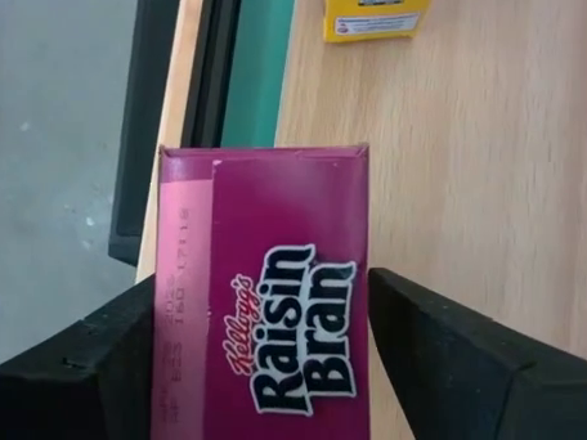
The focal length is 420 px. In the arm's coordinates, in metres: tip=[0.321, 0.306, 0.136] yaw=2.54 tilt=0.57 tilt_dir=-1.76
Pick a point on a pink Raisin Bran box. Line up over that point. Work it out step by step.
Pink Raisin Bran box: pixel (260, 342)
Going straight down, the gripper lands at: (275, 284)
Error right in the picture ≈ 0.003 m
Error up in the picture ≈ -0.010 m
Picture right, in the arm's axes = (cos(yaw), sin(yaw)) = (cos(2.54), sin(2.54)) = (-0.824, 0.566)
Picture up, in the arm's axes = (-sin(yaw), cos(yaw)) = (-0.566, -0.824)
Move = error right * picture right + error up * picture up = 0.003 * (-0.824, 0.566) + (-0.010) * (-0.566, -0.824) = (0.003, 0.010) m
New position = tip + move = (0.321, 0.306) + (0.003, 0.010) = (0.324, 0.316) m
Distance to move = sqrt(0.003^2 + 0.010^2) = 0.010 m
Already lined up (within 0.02 m)? 0.010 < 0.02, so yes
